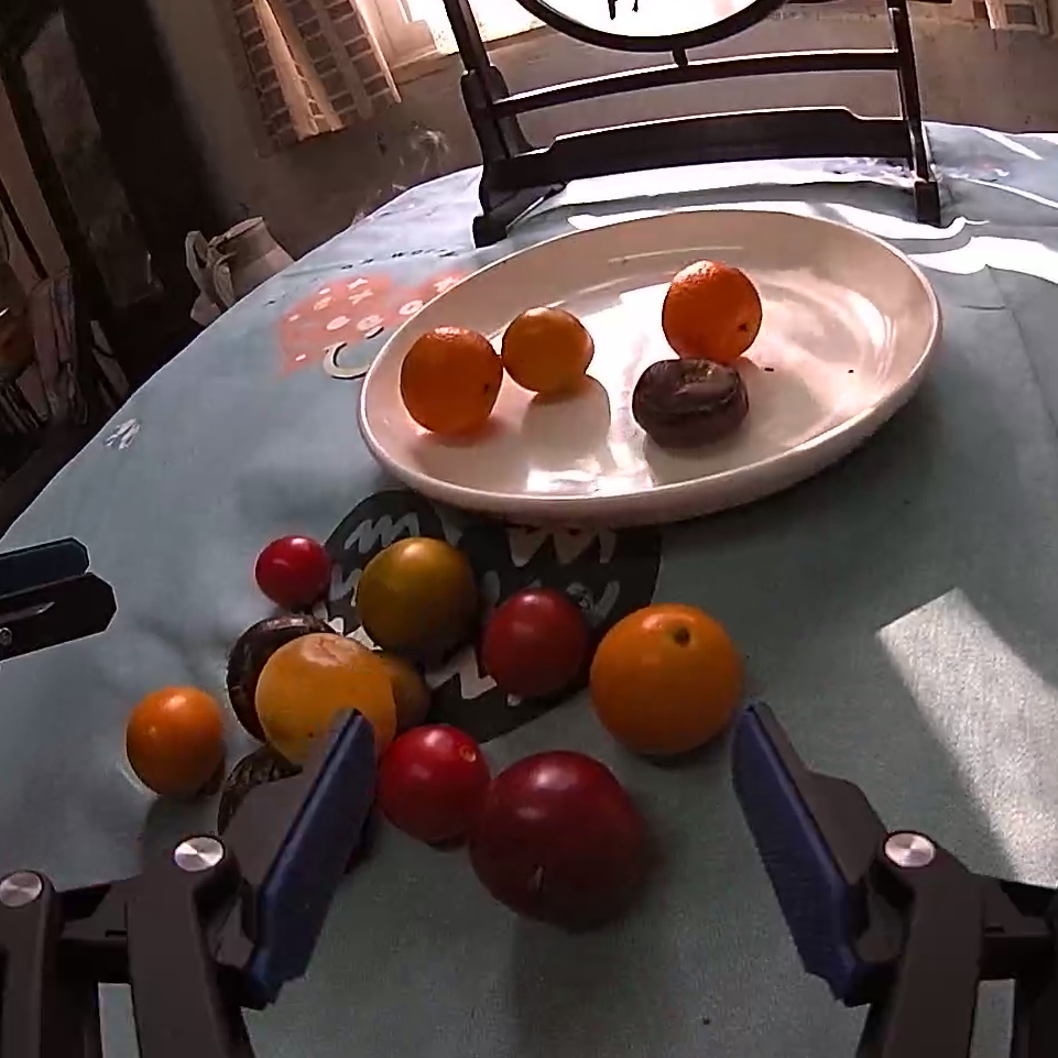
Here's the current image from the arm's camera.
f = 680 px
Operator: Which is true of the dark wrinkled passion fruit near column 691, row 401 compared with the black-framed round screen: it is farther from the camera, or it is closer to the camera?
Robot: closer
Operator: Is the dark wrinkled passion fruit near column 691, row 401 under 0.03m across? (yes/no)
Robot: no
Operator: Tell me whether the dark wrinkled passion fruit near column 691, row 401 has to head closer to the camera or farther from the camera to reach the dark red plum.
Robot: closer
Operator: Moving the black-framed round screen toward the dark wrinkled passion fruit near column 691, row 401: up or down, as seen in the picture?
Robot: down
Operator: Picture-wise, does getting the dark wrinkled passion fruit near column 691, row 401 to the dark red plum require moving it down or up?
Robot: down
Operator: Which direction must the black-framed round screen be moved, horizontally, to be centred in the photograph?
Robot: left
